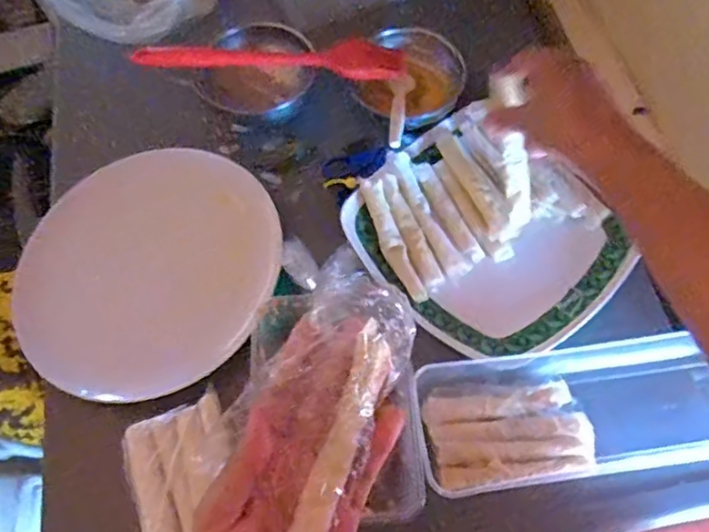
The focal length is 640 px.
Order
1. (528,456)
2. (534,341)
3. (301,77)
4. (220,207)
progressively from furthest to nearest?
(301,77) → (220,207) → (534,341) → (528,456)

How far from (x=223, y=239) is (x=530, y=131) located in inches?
10.93

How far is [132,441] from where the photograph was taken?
0.485m

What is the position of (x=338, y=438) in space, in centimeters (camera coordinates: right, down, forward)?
(-0.8, 8.8, 32.7)

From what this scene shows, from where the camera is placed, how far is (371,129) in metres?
0.622

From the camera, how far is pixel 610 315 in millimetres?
516

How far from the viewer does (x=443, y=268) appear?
1.841 feet

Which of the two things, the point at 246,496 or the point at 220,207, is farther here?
the point at 220,207

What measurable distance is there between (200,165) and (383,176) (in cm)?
17.3

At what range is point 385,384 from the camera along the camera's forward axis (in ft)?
1.102

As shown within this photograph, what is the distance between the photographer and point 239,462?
0.316 metres

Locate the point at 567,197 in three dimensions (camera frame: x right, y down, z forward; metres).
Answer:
(0.189, -0.061, 0.568)

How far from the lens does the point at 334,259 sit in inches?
21.71

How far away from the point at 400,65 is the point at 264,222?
20.5cm

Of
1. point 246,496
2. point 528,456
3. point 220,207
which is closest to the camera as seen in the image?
point 246,496

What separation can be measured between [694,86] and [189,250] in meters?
0.498

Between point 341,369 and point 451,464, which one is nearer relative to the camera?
point 341,369

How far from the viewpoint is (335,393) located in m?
0.335

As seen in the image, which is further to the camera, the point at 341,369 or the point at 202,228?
the point at 202,228

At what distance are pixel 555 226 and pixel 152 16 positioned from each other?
0.472m

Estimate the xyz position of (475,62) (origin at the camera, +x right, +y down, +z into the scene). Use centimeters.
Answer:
(15.2, -25.7, 80.7)

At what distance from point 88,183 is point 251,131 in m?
0.161

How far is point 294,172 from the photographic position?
0.625 meters
